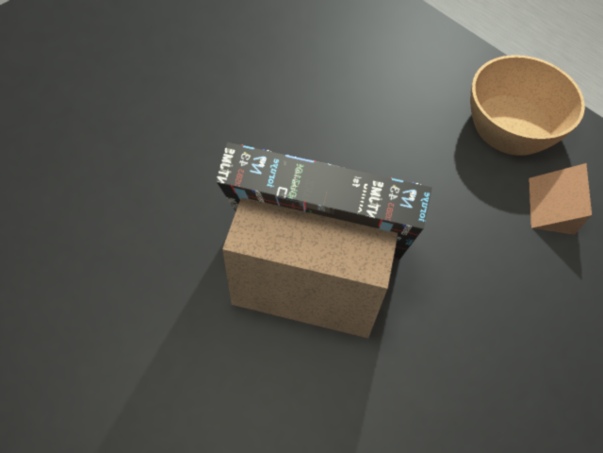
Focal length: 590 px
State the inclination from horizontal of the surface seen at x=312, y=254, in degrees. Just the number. 0
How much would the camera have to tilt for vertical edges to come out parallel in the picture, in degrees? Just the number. 59
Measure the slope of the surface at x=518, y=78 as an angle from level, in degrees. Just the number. 70
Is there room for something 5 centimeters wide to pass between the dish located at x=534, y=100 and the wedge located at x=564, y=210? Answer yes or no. No
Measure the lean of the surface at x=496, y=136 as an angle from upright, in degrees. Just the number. 16
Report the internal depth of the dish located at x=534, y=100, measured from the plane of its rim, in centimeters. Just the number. 5
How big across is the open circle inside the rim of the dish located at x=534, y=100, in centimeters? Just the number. 12
